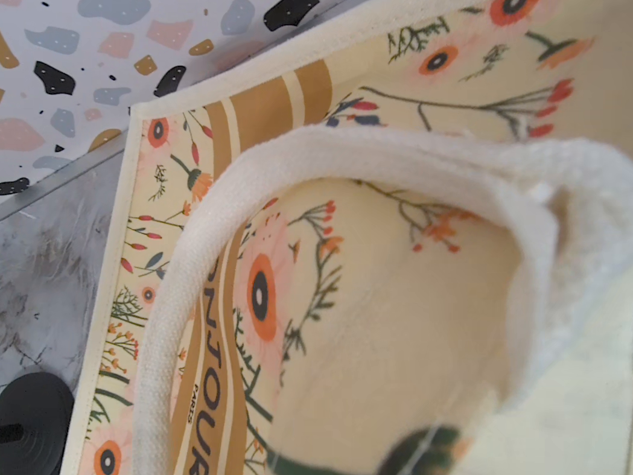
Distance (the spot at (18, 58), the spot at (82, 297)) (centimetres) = 22.3
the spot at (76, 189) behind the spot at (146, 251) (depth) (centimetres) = 22.6
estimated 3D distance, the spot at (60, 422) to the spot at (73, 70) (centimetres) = 33.2
